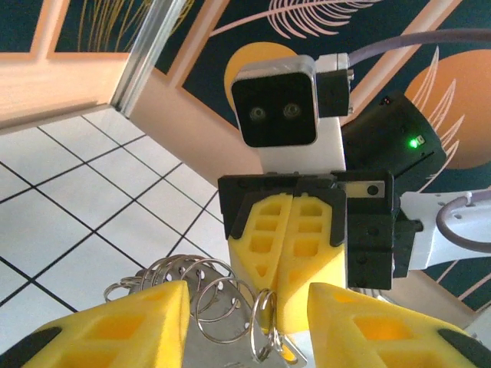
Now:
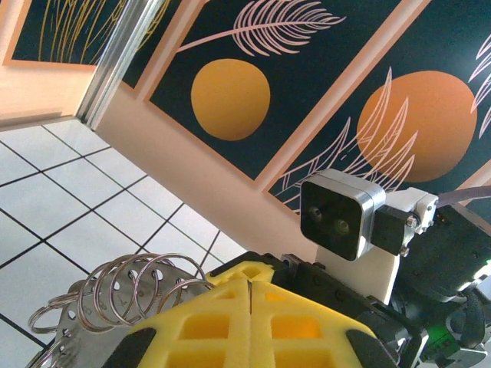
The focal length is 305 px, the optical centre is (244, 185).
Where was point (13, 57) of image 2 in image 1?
[55, 50]
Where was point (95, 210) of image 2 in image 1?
[137, 200]
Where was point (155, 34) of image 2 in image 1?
[187, 19]
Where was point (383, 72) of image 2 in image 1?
[429, 52]
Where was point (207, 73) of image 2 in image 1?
[241, 56]
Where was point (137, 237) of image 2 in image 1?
[178, 226]
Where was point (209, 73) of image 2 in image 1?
[243, 56]
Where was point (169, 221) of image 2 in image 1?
[206, 209]
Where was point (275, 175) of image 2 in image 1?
hidden
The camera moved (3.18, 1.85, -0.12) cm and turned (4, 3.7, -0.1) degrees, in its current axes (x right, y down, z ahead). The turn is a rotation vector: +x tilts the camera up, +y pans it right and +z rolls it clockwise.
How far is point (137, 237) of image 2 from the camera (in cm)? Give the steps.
In image 1: (178, 226)
Lens distortion: small
With the camera's turn undone = (178, 226) rotated by (-4, -3.7, 0.1) degrees = (156, 249)
Shift in x = 156 - 137 = 19 px
Pixels from centre = 156 - 244 = -88 px
Depth = (focal length × move right - pixels from centre × move ahead) / shift = (305 × 3.18 - (-88) × (-0.12)) / 19 = (969.9 - 10.56) / 19 = 959.34 / 19 = 50.5 cm
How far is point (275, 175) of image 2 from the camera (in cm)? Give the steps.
In image 1: hidden, so can't triangulate
Estimated depth ≈ 70.9 cm
